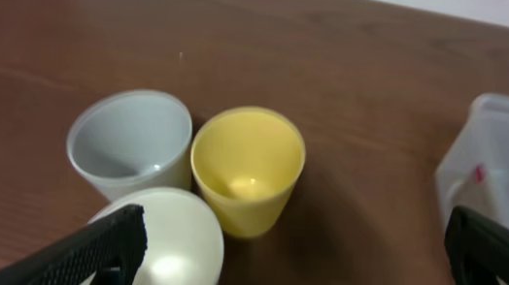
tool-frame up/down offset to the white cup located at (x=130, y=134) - down by 2.2 in
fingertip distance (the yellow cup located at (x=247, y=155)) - 7.3 in
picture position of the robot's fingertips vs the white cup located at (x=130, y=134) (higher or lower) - lower
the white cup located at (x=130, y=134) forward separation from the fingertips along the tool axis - 6.0 in
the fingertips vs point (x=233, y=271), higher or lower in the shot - higher
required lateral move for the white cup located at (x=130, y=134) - left
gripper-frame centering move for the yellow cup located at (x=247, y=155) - left by 1.5 in, down by 3.2 in
